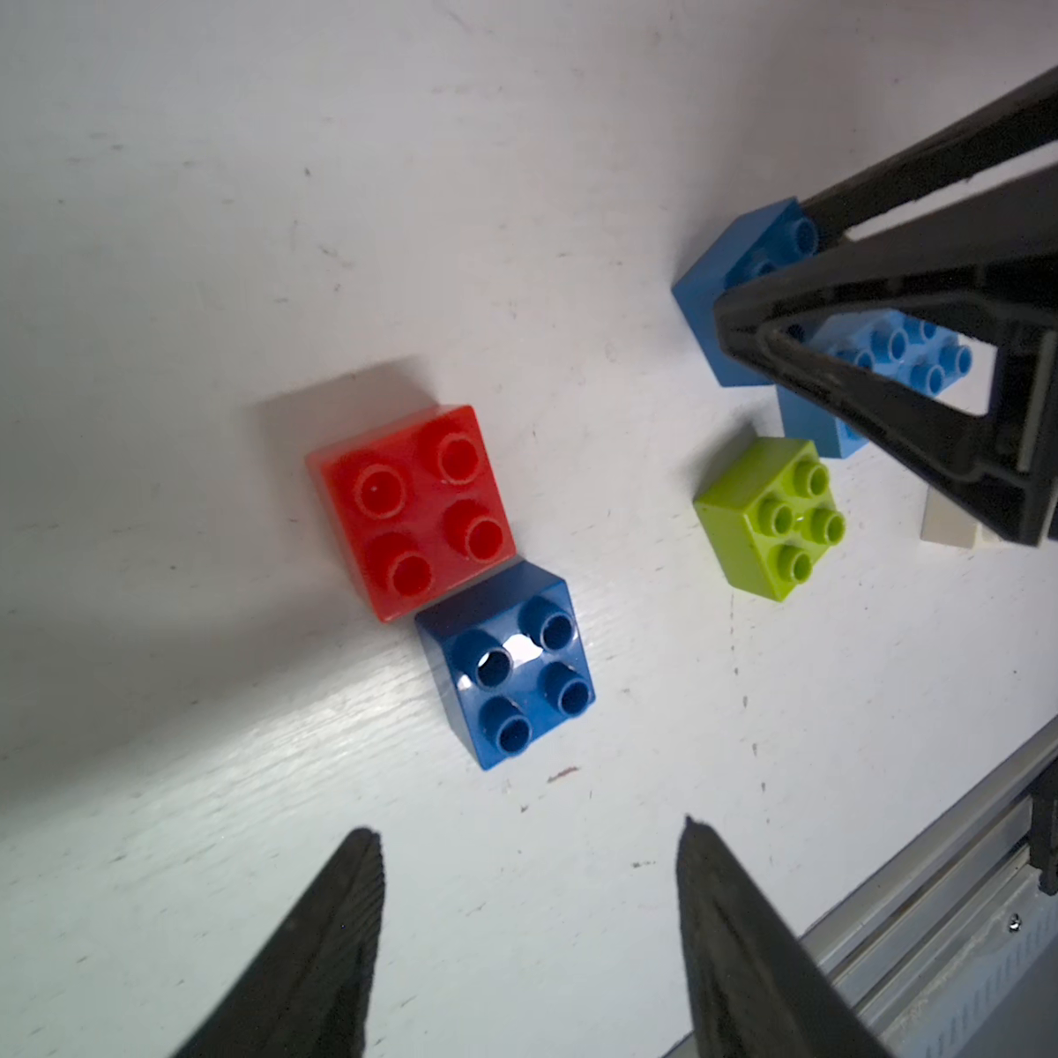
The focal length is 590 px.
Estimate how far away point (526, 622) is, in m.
0.128
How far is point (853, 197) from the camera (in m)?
0.151
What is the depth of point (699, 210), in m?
0.156
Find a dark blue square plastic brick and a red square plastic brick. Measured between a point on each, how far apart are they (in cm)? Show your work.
Dark blue square plastic brick: at (501, 637), depth ≈ 12.5 cm
Red square plastic brick: at (406, 482), depth ≈ 11.0 cm
Offset in the image plane ≈ 3.4 cm
Depth offset = 12.5 - 11.0 = 1.5 cm
Total distance = sqrt(offset in the image plane^2 + depth offset^2) = sqrt(3.4^2 + 1.5^2) = 3.7 cm
